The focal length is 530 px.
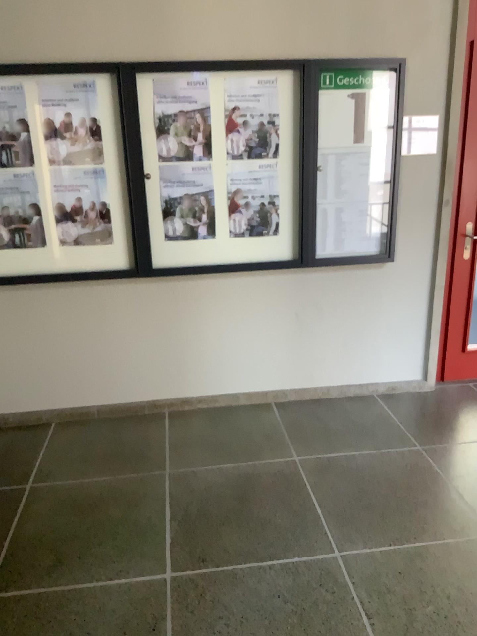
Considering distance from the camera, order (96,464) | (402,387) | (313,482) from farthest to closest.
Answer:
(402,387), (96,464), (313,482)

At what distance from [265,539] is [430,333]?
1859 mm

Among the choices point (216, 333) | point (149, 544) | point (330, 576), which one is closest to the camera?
point (330, 576)

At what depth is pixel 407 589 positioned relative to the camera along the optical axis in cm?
196

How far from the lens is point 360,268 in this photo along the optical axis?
10.8 feet

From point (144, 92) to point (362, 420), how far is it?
7.22 feet

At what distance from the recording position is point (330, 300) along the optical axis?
10.9 ft

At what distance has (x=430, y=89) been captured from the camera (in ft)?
9.84

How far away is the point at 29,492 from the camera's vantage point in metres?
2.55

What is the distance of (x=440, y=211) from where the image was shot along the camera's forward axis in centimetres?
319

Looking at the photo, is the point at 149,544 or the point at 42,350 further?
the point at 42,350

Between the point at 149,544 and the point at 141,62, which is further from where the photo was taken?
the point at 141,62

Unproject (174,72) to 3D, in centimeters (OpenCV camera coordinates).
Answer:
(-33, -124, 277)

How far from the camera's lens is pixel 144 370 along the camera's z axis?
329 centimetres

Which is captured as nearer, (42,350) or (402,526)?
(402,526)

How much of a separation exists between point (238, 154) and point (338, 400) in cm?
163

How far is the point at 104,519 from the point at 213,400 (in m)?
1.16

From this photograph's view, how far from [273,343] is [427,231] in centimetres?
116

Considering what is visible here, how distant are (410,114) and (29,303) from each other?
243cm

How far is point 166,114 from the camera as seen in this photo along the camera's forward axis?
2.86 meters

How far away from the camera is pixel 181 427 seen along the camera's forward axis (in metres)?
3.12

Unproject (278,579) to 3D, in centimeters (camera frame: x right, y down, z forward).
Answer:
(15, 101, 201)

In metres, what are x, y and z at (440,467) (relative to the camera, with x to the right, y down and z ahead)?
(1.02, 0.78, 2.68)
